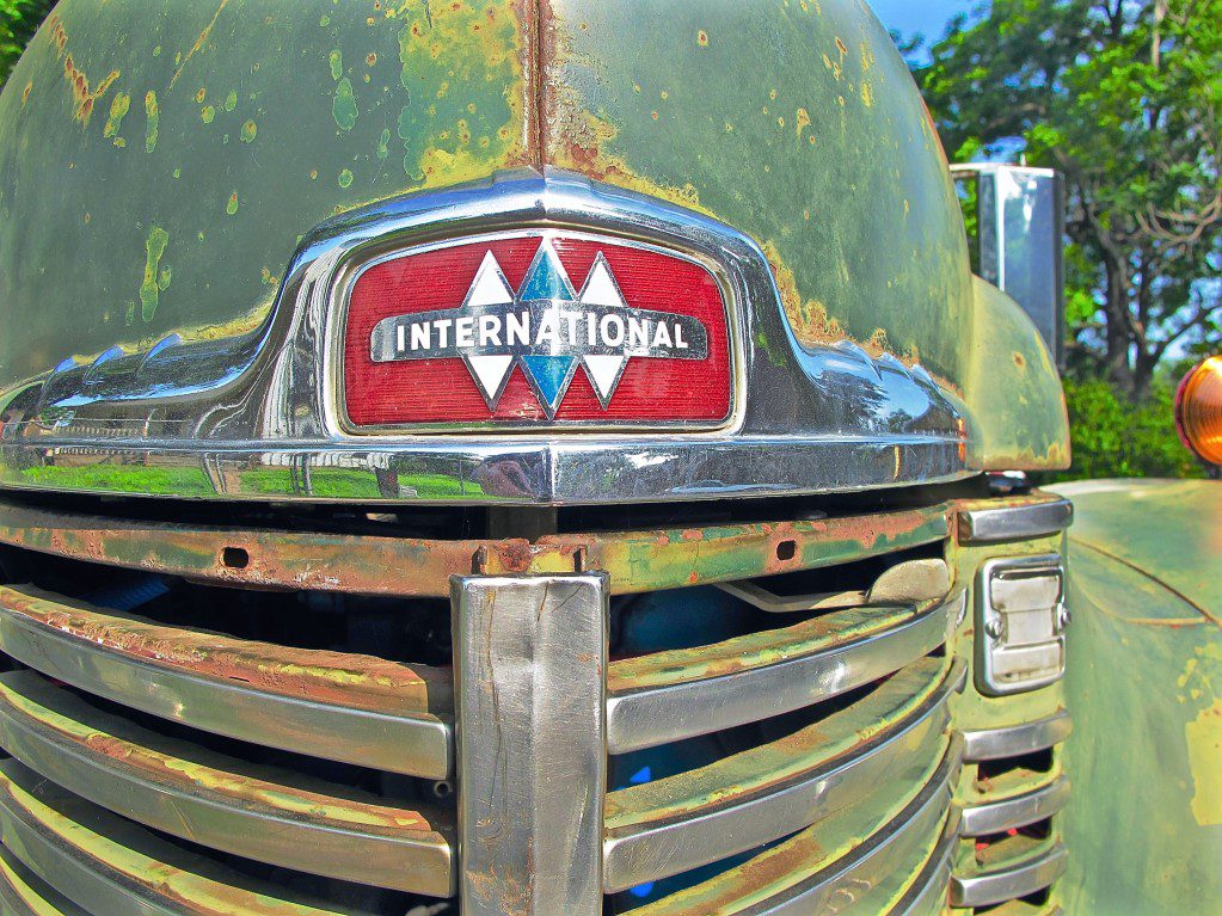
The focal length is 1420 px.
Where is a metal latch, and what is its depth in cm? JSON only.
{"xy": [1020, 625], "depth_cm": 98.9}
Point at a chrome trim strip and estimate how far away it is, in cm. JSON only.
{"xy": [768, 686], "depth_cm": 74.9}
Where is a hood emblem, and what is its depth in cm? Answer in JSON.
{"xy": [540, 330], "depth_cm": 69.3}
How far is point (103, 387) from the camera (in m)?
0.802
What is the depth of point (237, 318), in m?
0.761
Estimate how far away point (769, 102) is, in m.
0.810
